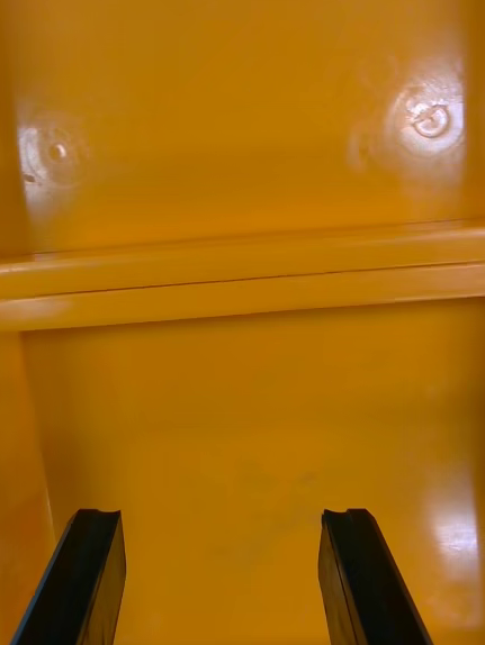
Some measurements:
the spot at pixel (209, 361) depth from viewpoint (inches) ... 10.4
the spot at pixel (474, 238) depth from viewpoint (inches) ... 7.8
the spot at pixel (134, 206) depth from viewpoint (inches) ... 9.8
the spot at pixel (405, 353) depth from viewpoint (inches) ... 10.6
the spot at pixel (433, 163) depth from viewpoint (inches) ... 9.9
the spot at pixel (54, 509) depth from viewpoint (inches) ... 10.9
